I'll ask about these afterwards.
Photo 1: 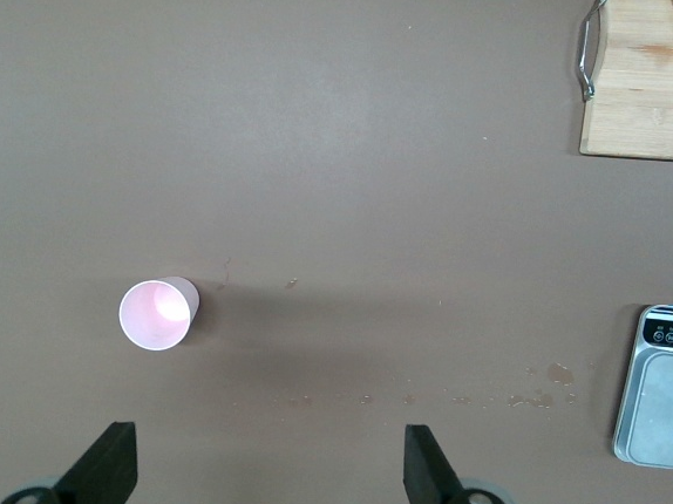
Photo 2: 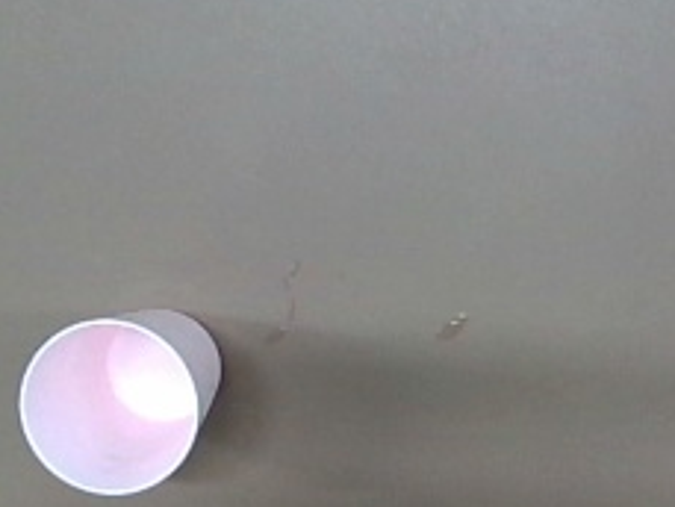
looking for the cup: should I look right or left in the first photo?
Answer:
left
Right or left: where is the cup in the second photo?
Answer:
left
